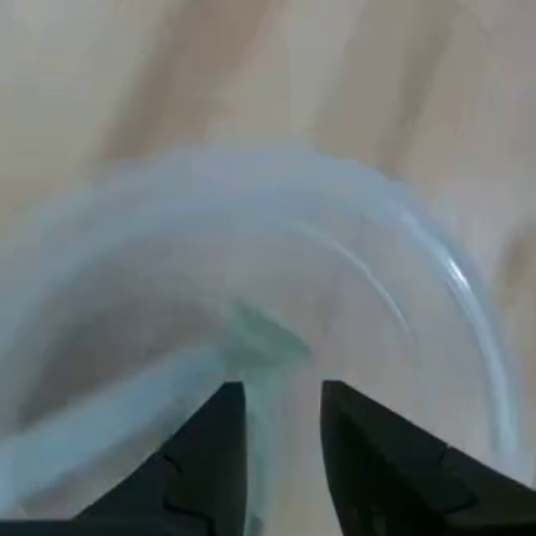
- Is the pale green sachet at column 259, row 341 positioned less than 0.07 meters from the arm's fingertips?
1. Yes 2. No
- 1. Yes
